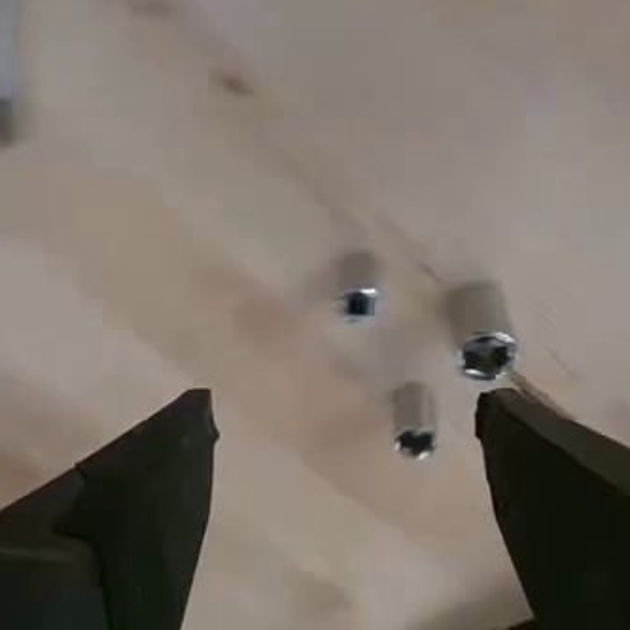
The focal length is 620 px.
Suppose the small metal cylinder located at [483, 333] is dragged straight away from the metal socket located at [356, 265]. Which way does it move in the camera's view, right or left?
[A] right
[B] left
A
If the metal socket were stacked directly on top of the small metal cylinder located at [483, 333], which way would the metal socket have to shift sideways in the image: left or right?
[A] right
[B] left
A
